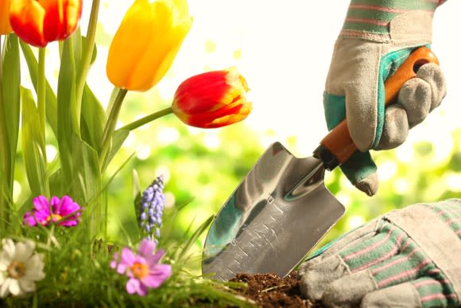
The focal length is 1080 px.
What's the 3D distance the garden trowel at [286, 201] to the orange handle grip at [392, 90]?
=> 14.6 cm.
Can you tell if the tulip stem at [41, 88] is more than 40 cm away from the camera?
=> Yes.
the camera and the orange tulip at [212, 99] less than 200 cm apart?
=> Yes.
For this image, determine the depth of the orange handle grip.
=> 98.0 cm.
